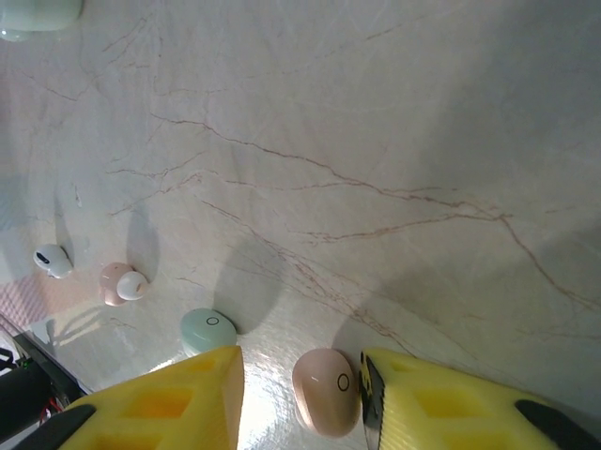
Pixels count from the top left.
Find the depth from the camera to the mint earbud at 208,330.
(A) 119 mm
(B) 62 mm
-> A
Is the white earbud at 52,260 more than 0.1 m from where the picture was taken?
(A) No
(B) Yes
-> B
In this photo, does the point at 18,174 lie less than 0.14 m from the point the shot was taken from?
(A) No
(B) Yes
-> A
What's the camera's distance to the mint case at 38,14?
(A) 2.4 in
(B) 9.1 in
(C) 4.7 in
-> C
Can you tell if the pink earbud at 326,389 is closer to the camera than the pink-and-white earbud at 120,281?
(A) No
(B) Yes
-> B
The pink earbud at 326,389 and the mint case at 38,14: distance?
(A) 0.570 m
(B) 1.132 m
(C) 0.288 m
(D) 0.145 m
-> D
